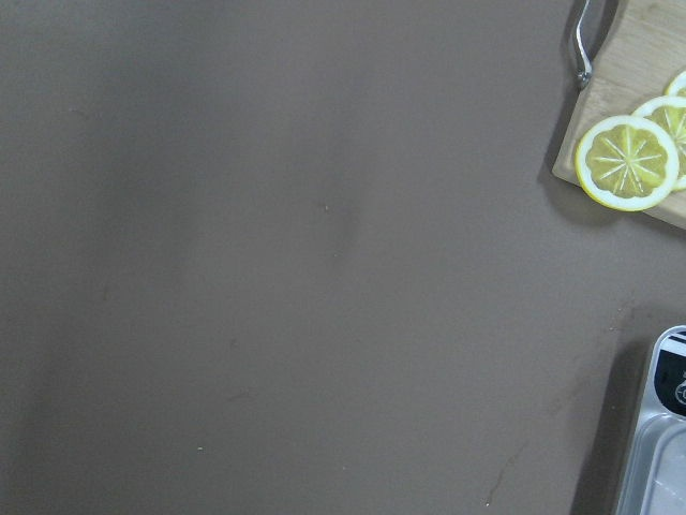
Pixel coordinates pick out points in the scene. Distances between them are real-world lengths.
The spot at pixel 628,363 and the spot at pixel 30,342 sit about 36 centimetres from each other.
The spot at pixel 115,462 sits 29 centimetres from the camera.
The distance from the camera to the spot at pixel 628,363 is 30 centimetres.
The camera depth at the spot at pixel 30,342 is 30 centimetres.
The distance from the camera to the spot at pixel 508,60 is 33 centimetres.
The distance between the lens and the spot at pixel 128,123 is 32 centimetres.
The spot at pixel 613,112 has a depth from the camera of 30 centimetres.
